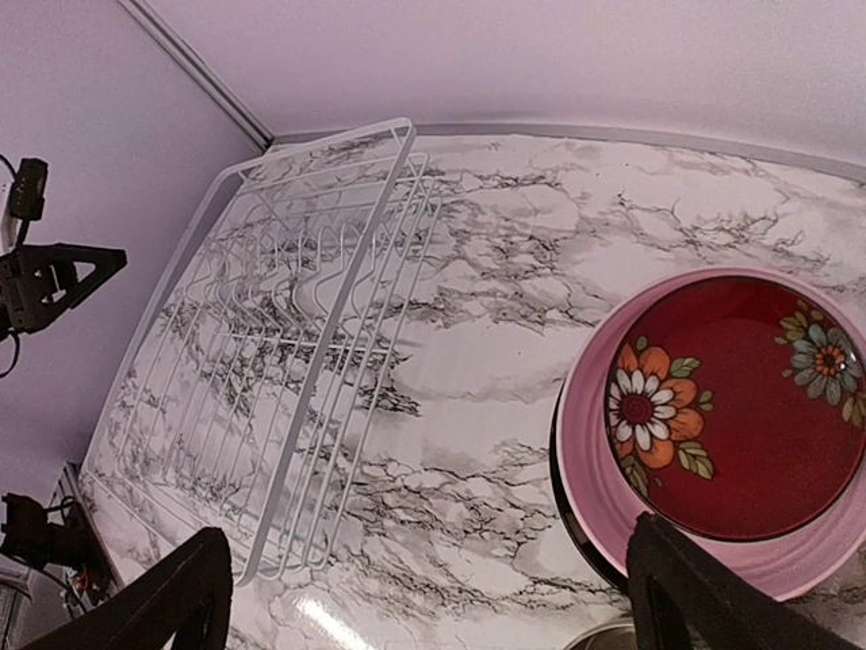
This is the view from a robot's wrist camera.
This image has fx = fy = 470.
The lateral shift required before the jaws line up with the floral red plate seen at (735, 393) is 17.4 centimetres to the right.
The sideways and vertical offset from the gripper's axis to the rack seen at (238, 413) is 20.7 centimetres to the left and 22.2 centimetres down.
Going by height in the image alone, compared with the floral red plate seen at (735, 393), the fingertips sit lower.
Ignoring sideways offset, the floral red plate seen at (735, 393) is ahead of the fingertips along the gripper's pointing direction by 11.7 centimetres.
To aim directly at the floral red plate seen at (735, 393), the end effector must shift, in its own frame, down.
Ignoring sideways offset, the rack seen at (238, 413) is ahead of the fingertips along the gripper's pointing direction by 33.0 centimetres.
